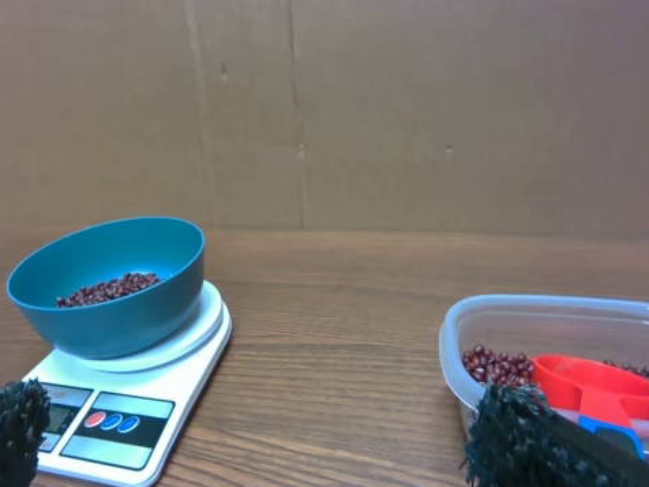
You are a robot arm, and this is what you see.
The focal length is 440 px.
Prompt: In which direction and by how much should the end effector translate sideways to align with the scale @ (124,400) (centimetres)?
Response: 10.8 centimetres left

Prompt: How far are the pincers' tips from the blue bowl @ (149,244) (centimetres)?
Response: Roughly 39.6 centimetres

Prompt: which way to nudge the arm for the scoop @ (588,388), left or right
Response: Right

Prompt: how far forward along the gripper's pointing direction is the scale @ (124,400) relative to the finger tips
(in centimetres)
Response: Roughly 18.3 centimetres

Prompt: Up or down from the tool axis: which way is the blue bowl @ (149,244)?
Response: Down

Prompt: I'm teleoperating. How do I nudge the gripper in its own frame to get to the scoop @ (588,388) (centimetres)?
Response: 17.8 centimetres right, 10.2 centimetres down, 11.7 centimetres forward

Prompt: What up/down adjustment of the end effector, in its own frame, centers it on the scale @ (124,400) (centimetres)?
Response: 17.7 centimetres down

